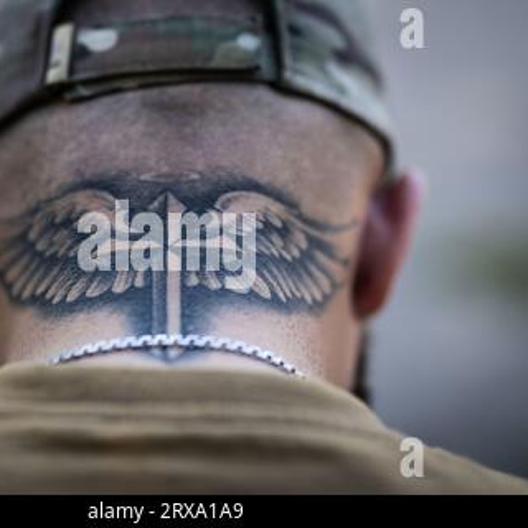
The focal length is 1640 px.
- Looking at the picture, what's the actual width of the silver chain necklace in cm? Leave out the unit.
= 0.6
